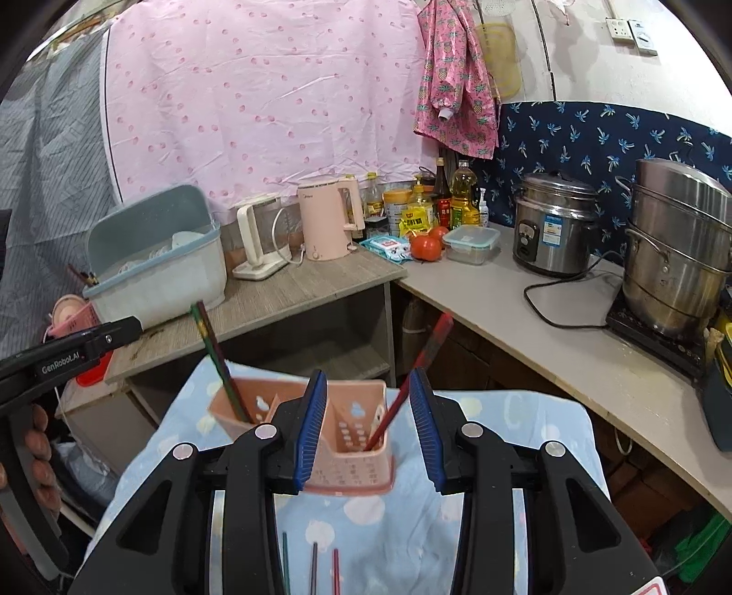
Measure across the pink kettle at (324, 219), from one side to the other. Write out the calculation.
Actual size ≈ 17.9 cm
Edges: (302, 222), (363, 214)
Size in the image = sqrt((363 - 302)^2 + (222 - 214)^2) = 62 px
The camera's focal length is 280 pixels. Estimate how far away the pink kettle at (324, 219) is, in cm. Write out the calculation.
Depth = focal length * actual size / size in the image = 280 * 17.9 / 62 = 80.8 cm
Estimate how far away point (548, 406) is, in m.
0.343
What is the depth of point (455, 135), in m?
0.924
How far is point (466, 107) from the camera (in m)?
0.817
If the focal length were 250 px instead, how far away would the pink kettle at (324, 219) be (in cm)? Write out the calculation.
Depth = focal length * actual size / size in the image = 250 * 17.9 / 62 = 72.2 cm
